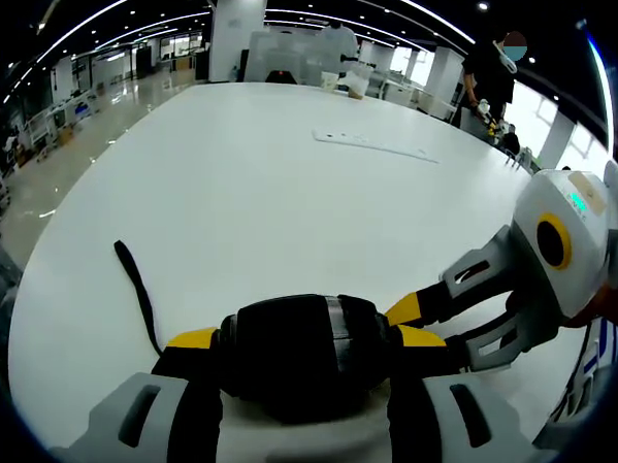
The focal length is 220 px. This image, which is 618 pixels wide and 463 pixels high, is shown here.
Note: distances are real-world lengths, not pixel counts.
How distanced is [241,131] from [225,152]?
91 mm

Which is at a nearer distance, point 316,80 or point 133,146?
point 133,146

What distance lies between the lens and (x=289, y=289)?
181mm

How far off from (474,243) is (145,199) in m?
0.469

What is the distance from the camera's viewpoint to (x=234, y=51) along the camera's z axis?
322.2 centimetres

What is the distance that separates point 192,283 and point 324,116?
50.9 centimetres

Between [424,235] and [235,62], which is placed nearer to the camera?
[424,235]

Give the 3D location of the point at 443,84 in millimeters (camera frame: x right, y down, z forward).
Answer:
(3361, -3709, 3763)

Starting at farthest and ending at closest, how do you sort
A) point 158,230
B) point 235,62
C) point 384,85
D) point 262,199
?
point 235,62 > point 384,85 > point 262,199 > point 158,230

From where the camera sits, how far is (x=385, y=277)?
20.2cm

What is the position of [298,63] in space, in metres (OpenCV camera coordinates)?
(-0.054, -0.834, 0.847)

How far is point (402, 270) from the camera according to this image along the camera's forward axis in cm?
21.0

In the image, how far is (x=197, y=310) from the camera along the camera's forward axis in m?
0.152

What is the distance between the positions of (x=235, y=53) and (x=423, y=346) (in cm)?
522.4

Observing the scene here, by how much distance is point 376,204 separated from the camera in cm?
27.9

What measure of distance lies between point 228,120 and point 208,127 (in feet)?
0.179

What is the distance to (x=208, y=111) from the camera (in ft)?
1.517

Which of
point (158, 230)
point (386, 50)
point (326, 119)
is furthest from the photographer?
point (386, 50)

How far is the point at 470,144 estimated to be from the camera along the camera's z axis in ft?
2.498

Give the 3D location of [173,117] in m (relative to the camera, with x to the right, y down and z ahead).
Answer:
(-0.357, -0.300, 0.435)

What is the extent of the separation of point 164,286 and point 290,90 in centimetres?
81.1

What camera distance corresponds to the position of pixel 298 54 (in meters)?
0.815

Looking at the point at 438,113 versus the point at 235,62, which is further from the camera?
the point at 438,113
